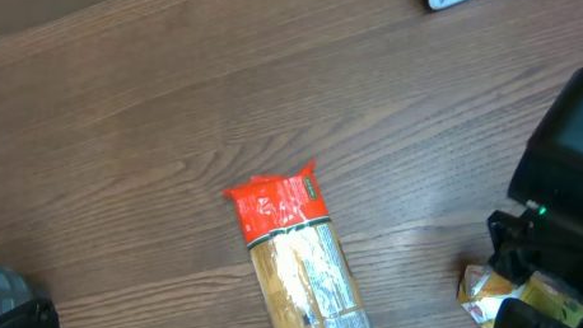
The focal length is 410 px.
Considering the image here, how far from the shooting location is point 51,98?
0.513 m

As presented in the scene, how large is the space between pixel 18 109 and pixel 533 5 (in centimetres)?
61.3

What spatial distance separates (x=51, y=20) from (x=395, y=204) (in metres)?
0.514

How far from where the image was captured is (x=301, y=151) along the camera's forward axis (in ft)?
1.413

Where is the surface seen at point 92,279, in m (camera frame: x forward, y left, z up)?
(0.428, 0.214, -0.124)

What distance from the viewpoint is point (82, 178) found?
46.8 cm

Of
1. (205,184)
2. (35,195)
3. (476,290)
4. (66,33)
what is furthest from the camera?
(66,33)

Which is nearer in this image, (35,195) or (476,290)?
(476,290)

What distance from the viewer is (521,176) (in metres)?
0.176

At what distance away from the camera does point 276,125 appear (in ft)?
1.460

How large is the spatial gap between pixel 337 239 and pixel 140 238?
211 millimetres

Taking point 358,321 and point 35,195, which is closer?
point 358,321

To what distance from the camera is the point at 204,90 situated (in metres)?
0.475

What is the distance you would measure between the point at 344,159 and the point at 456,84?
0.442 feet

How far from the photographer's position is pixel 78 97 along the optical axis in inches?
19.91

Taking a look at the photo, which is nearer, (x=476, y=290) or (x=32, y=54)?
(x=476, y=290)

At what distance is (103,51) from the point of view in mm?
520

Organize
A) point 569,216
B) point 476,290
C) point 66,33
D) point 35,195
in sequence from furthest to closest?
point 66,33 → point 35,195 → point 476,290 → point 569,216

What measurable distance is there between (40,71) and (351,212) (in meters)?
0.445

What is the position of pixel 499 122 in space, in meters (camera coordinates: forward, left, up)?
(0.404, -0.198, 0.039)

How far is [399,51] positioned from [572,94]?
0.304 metres

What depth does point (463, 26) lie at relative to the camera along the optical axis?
442 mm

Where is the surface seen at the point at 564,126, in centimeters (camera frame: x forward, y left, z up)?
(15.3, -9.8, 1.3)
